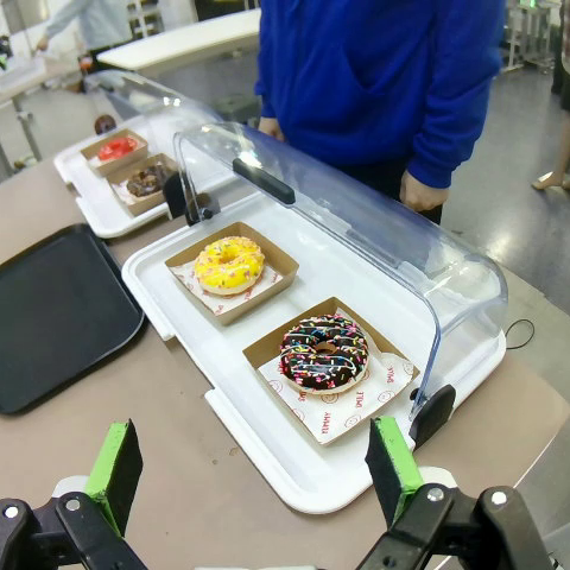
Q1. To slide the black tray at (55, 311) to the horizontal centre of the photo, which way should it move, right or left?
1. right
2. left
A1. 1.

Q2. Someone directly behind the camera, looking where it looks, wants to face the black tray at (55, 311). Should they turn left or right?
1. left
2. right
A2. 1.

